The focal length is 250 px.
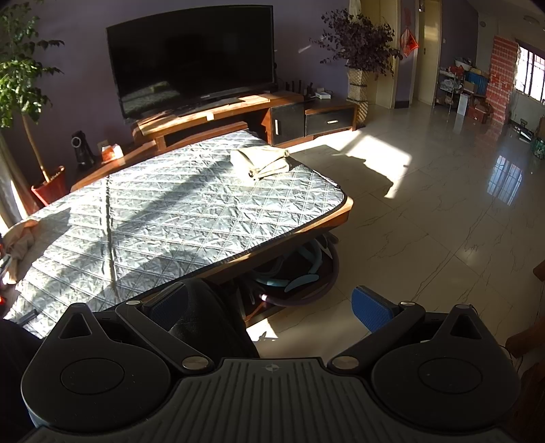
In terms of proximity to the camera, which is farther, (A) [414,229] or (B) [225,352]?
(A) [414,229]

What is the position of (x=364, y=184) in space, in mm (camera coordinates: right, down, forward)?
(567, -273, 1467)

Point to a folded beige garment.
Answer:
[260,161]

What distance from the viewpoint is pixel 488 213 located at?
1.239 m

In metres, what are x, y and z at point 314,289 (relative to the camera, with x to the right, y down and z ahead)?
(0.136, 0.190, 0.782)

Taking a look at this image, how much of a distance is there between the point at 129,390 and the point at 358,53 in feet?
7.209

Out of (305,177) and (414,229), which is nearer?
(305,177)

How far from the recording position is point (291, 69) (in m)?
1.854

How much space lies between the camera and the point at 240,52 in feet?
4.483

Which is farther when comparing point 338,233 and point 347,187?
point 347,187

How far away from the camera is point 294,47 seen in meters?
1.750

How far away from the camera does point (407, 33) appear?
2171 mm

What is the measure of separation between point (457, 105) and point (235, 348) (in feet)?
15.934

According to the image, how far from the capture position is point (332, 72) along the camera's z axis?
205.3 cm

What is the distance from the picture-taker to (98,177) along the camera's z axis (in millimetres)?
1200

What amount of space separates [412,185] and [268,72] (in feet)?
4.108

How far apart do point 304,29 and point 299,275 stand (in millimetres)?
2044

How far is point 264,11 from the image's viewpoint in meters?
1.216
